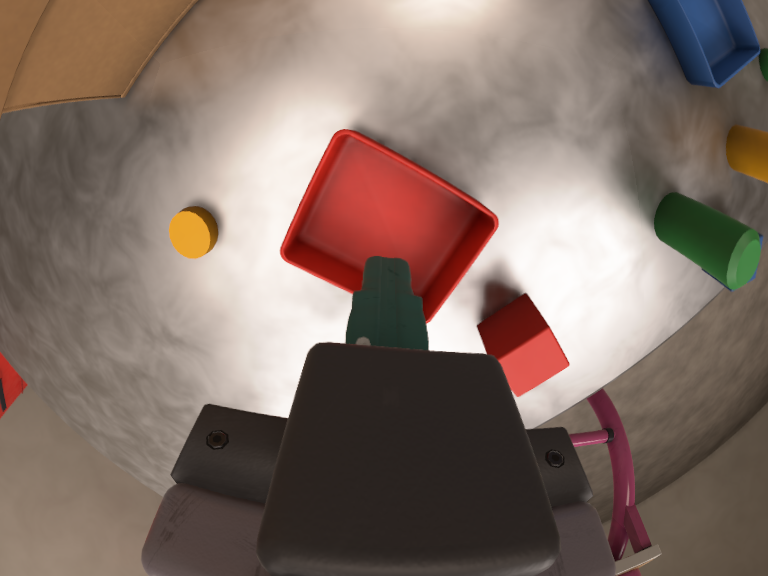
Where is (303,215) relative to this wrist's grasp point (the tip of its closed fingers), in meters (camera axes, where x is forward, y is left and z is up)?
(0.036, 0.053, 0.038)

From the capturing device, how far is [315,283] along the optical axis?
24.8 centimetres

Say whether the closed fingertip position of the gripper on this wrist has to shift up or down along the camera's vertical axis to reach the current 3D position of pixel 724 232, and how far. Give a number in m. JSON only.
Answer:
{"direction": "up", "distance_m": 0.030}

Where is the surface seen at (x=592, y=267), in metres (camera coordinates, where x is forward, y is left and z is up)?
(0.238, -0.174, 0.017)

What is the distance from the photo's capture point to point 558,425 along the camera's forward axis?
1.601m

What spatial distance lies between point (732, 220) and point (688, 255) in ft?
0.165

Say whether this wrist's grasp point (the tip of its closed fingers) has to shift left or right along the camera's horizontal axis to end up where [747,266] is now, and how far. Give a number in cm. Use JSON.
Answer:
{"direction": "right", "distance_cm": 25.3}

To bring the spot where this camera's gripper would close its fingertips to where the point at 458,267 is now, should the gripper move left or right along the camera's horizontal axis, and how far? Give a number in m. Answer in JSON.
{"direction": "right", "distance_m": 0.047}

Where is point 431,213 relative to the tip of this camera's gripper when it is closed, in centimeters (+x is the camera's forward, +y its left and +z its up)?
(4.9, -3.1, 4.2)

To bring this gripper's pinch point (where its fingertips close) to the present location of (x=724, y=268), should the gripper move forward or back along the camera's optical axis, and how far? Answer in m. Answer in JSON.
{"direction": "back", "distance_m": 0.028}

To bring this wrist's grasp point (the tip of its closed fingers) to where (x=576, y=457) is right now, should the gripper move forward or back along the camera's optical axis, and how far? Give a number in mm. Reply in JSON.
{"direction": "back", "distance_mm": 113}

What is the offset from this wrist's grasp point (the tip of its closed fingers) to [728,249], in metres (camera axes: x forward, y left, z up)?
(-0.034, -0.231, 0.018)

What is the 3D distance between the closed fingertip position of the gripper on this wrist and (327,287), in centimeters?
9.2

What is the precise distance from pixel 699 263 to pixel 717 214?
0.041m

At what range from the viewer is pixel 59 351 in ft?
0.996

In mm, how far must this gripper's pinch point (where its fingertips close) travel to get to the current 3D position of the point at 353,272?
65

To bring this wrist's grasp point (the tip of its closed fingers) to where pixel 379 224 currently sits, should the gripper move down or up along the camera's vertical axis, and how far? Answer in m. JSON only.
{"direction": "up", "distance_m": 0.035}

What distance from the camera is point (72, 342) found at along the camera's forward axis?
29.2 cm

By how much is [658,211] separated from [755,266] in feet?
0.326

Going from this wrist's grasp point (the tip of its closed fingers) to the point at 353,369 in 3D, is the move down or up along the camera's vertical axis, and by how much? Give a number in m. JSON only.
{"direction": "down", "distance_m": 0.020}
